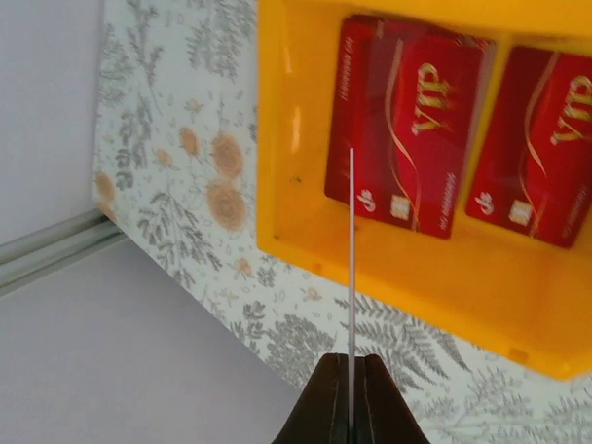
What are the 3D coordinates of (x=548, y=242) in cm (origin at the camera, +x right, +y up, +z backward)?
(12.4, -1.0, -19.3)

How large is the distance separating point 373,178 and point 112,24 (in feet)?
0.80

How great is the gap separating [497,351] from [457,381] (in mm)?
129

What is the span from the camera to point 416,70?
17.1cm

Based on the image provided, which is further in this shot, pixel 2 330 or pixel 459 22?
pixel 2 330

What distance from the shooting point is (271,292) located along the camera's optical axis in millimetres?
340

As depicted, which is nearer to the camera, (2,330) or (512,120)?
(512,120)

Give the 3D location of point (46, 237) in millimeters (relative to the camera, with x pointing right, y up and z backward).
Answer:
(-236, -14, -428)

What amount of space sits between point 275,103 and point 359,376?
4.74 inches

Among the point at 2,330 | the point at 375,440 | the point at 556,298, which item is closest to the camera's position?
the point at 375,440

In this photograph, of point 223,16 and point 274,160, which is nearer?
point 274,160

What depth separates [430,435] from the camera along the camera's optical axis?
0.978 ft

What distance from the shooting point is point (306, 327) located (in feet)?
1.09

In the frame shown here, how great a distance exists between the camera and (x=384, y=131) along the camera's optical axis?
0.19 metres

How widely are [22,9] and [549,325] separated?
354 mm

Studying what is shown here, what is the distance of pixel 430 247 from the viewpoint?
197 millimetres

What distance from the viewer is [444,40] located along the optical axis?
0.527 ft

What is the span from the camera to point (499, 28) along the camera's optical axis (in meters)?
0.11

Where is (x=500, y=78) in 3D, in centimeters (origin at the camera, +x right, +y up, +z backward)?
(9.3, 6.5, -18.0)

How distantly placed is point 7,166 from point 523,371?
1.323 feet

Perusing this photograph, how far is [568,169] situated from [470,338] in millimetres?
91

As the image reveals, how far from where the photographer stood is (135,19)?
30.9 centimetres

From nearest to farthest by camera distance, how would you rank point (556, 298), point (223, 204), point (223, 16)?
1. point (556, 298)
2. point (223, 16)
3. point (223, 204)
